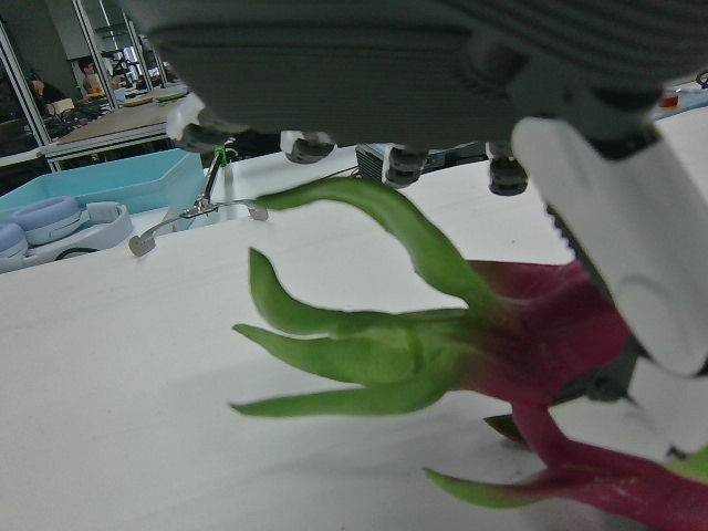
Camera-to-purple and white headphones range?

0.700 m

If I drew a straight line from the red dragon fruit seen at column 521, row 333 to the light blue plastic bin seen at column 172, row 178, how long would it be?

0.753 m

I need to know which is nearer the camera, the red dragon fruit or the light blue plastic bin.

The red dragon fruit

